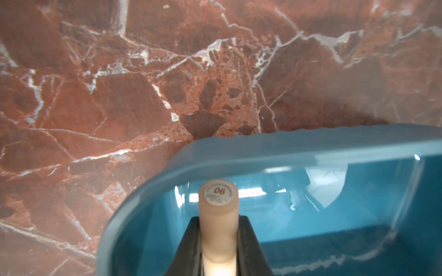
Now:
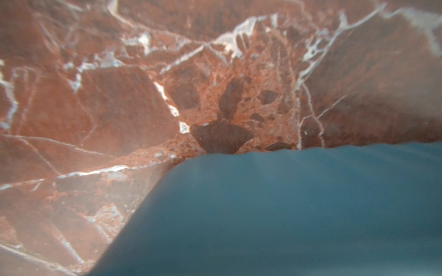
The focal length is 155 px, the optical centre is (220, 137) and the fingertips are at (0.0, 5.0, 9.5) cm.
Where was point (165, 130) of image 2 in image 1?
[160, 119]
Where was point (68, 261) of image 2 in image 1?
[76, 238]
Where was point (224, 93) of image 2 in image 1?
[203, 90]
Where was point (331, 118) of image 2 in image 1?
[278, 106]
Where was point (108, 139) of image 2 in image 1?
[115, 128]
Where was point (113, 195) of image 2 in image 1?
[119, 174]
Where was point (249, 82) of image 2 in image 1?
[220, 82]
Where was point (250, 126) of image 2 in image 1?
[223, 114]
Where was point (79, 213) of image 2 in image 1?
[89, 192]
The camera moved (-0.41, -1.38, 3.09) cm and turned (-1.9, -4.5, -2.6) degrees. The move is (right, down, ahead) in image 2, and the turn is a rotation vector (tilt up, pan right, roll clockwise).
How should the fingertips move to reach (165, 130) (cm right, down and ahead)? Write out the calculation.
Same point in image 1: (160, 119)
Lens distortion: small, but non-square pixels can throw off triangulation
Depth by eye ≈ 8.3 cm
Right of the camera = (x - centre x) × depth / focal length = (165 - 220) × 8.3 / 155 = -2.9 cm
Down from the camera = (y - centre y) × depth / focal length = (130 - 137) × 8.3 / 155 = -0.4 cm
Offset = (right, down, depth) - fingertips = (-2.9, -0.4, 8.3) - (0.0, 5.0, 9.5) = (-2.9, -5.4, -1.2) cm
Between the fingers? no
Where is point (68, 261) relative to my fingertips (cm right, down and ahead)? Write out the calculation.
Same point in image 1: (76, 238)
Lens distortion: small
Corrected for the turn = (76, 238) rotated by (1.9, 4.5, 2.6) degrees = (96, 219)
Shift in y = 219 - 261 = -42 px
Pixels from centre = 219 - 137 = 82 px
Depth = (focal length × move down - pixels from centre × move ahead) / shift = (155 × (-1.38) - 82 × 3.09) / (-42) = (-213.9 - 253.38) / (-42) = -467.28 / (-42) = 11.1 cm
Right of the camera ≈ -10.9 cm
Down from the camera ≈ 8.3 cm
Offset = (right, down, depth) - fingertips = (-10.9, 8.3, 11.1) - (0.0, 5.0, 9.5) = (-10.9, 3.3, 1.6) cm
Between the fingers? no
